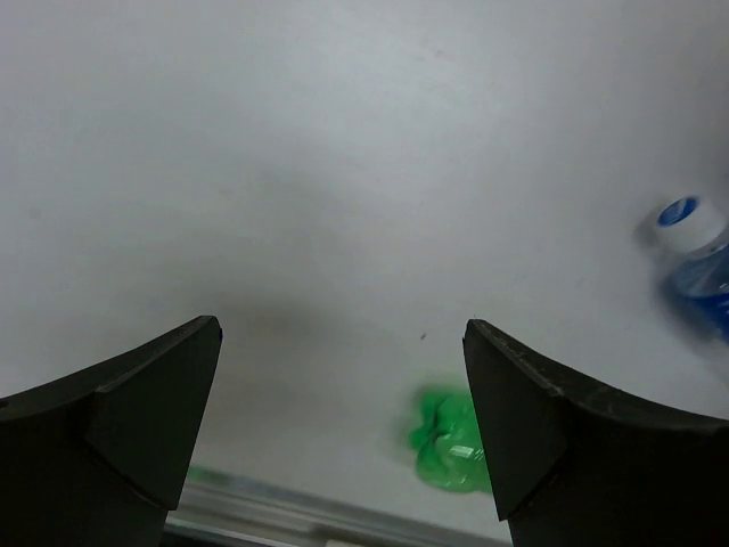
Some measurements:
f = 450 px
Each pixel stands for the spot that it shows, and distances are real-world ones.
the point at (330, 290) ↔ the point at (572, 153) distance:
172 millimeters.
distance camera to the point at (370, 50):
249 millimeters.
direct distance the point at (343, 258)–the point at (149, 143):
126 millimeters.
